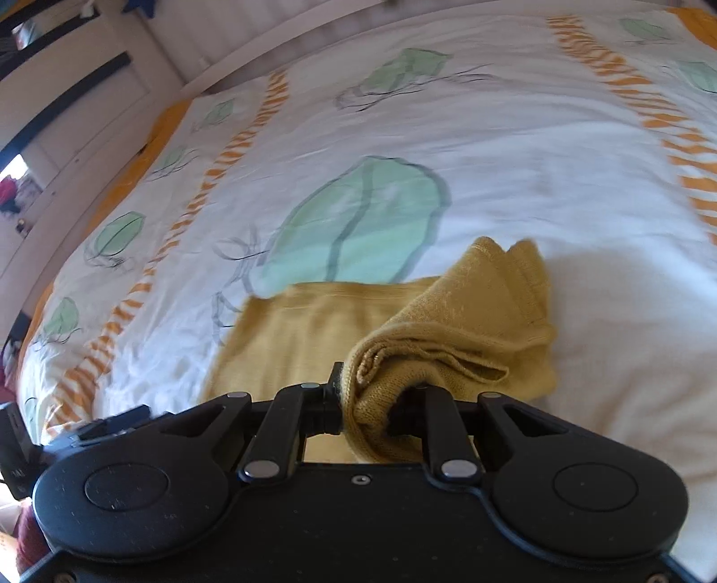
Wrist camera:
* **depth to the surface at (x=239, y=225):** 19 in
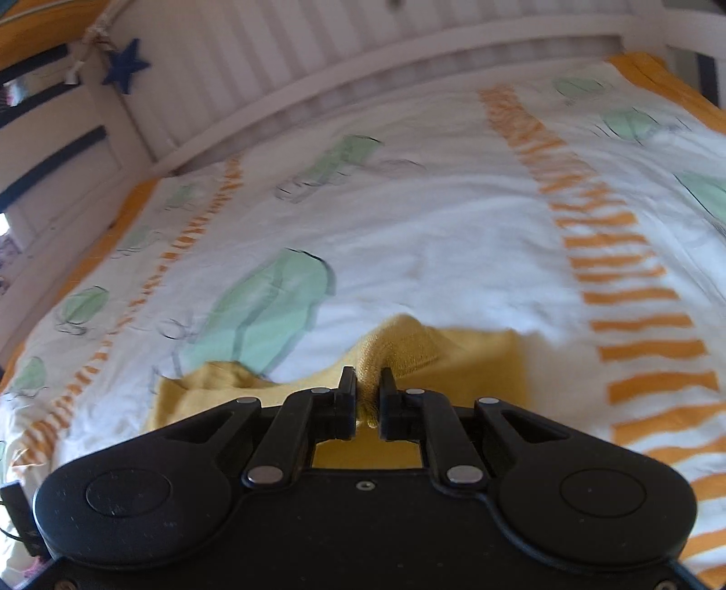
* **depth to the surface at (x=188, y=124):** 41 in
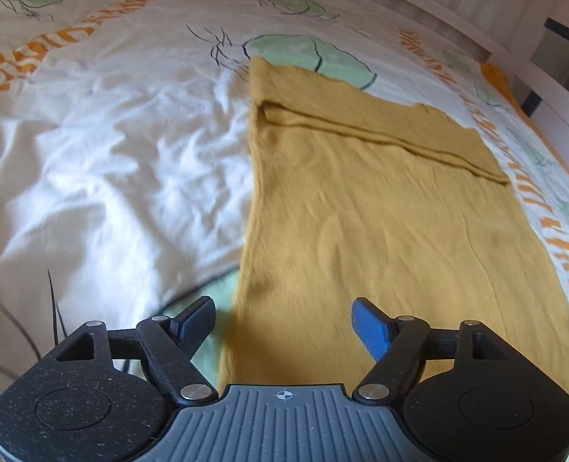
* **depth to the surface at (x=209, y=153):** 9 in
